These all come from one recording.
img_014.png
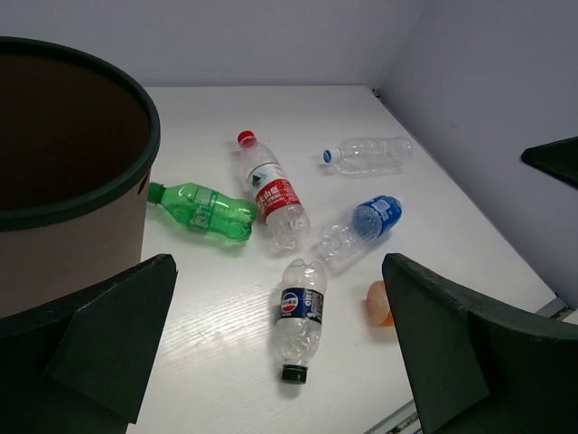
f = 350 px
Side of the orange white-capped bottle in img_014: right.
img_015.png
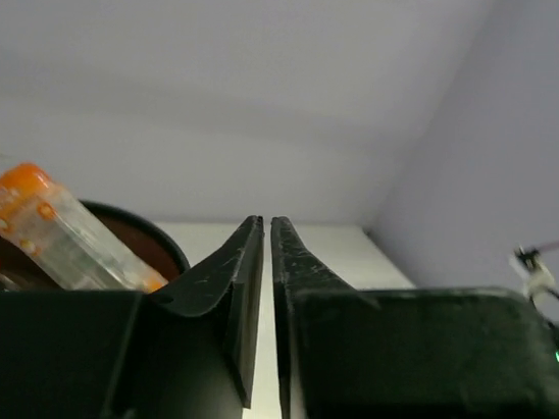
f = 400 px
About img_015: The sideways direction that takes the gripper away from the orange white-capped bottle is right.
